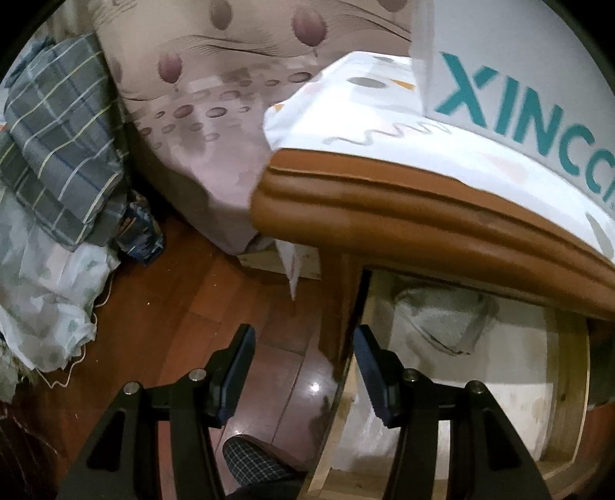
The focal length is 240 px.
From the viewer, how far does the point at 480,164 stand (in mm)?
74

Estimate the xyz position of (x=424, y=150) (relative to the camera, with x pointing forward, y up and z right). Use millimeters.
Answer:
(80, 47, 50)

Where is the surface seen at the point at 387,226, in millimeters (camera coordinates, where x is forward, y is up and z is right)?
(78, 13, 29)

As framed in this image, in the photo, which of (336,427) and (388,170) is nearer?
(388,170)

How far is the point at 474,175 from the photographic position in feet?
0.231

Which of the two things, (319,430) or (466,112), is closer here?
(466,112)

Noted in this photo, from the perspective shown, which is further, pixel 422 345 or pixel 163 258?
pixel 163 258

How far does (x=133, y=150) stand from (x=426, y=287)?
3.033 feet

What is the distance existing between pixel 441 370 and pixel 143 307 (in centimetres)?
79.5

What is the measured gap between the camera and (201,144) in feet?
1.387

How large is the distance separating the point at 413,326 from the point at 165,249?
0.824m

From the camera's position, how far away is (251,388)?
0.482 meters

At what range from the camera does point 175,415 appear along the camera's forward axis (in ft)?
0.176

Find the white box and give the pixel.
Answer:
(530, 57)

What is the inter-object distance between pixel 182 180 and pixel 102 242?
15.55 inches

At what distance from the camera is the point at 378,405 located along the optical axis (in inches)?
2.98

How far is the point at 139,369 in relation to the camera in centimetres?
51.9

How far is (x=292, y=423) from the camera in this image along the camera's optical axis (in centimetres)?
43.2
